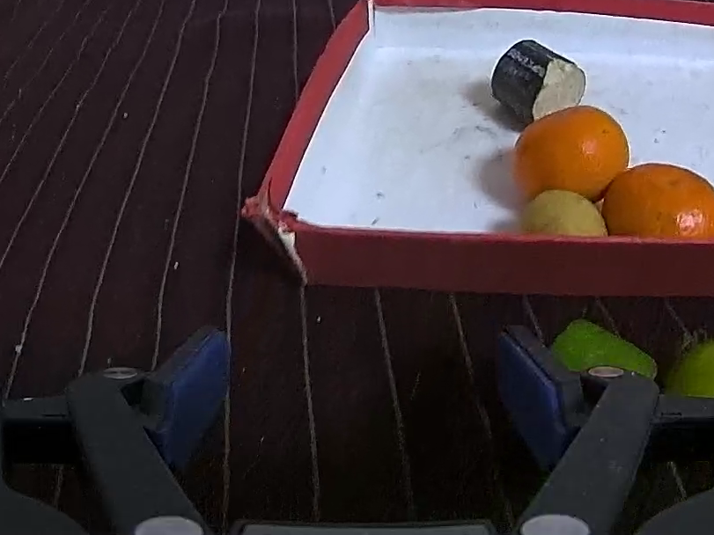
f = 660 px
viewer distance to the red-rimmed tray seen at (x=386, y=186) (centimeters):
26
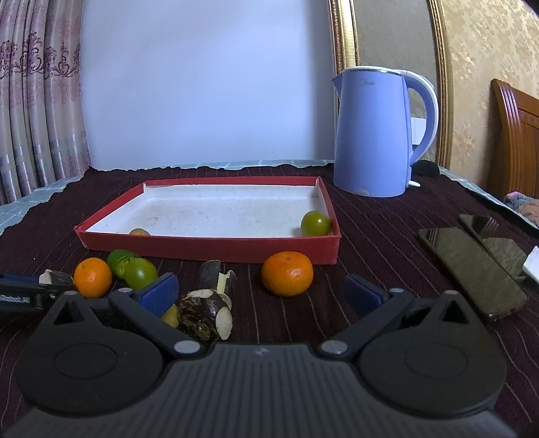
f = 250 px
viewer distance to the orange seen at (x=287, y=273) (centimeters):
20
